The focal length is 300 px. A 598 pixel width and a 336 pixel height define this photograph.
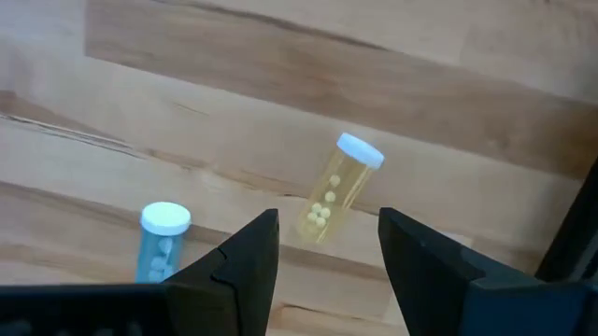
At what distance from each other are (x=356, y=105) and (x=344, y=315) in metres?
0.152

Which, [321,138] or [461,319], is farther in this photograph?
[321,138]

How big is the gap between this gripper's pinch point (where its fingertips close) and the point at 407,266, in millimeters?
33

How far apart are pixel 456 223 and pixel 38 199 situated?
0.906 feet

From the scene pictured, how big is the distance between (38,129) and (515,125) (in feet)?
0.949

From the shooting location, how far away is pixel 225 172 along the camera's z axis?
0.191 metres

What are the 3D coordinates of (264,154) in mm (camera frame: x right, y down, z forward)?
(-25, -9, 187)

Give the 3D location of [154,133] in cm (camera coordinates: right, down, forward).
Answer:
(-9.2, -2.1, 18.3)

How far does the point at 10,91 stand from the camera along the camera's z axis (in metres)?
0.176

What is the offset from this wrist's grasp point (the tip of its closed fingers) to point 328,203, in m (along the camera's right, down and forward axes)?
(0.005, 0.004, 0.087)

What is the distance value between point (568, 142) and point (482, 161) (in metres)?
0.052

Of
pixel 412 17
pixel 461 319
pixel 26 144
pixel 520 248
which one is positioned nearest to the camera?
pixel 461 319

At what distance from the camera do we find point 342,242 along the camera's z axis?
20.5 cm

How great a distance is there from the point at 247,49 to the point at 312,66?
0.038 m

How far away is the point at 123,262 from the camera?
0.210 m

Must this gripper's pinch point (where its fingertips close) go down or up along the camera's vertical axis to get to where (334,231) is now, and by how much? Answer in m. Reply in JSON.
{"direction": "down", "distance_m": 0.023}

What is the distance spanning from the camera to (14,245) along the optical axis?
0.678 feet

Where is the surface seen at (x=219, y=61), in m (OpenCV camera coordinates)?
(-0.049, -0.061, 0.171)

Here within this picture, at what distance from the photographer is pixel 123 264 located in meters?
0.211

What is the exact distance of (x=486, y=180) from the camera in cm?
19.1

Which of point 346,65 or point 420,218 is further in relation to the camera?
point 420,218

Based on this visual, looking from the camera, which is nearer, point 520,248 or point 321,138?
point 321,138

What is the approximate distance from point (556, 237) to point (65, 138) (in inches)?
12.76

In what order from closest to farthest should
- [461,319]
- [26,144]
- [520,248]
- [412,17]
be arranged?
[461,319], [412,17], [26,144], [520,248]

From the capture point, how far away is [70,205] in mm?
198

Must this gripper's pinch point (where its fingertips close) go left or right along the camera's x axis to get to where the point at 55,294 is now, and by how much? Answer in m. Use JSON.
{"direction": "left", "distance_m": 0.040}

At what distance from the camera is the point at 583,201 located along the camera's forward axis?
19.1 cm
